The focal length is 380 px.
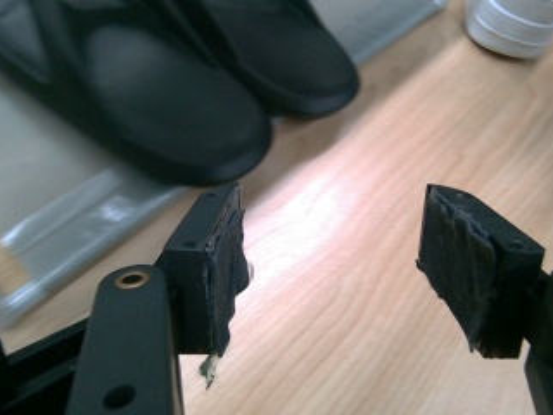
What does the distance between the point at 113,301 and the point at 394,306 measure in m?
0.197

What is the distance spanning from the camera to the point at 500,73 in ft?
1.161

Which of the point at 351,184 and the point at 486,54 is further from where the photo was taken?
the point at 486,54

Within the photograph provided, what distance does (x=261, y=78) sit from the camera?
257 mm

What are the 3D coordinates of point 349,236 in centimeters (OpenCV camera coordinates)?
(4.9, 1.9, 24.9)

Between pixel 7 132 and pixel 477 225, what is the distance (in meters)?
0.281

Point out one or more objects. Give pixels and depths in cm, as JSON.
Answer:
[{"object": "black shoes", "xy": [163, 95], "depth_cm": 23.8}]

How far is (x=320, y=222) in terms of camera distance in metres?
0.251

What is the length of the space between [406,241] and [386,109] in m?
0.120

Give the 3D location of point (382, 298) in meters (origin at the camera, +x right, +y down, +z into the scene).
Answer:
(0.066, 0.057, 0.231)

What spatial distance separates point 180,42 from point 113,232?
0.139 metres

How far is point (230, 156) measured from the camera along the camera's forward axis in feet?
0.733

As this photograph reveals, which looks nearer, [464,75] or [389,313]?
[389,313]

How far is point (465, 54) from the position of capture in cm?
36.2

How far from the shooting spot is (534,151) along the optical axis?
1.015 feet

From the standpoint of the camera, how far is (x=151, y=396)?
0.049 m

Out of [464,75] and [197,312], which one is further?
[464,75]

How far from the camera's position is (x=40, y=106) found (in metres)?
0.262
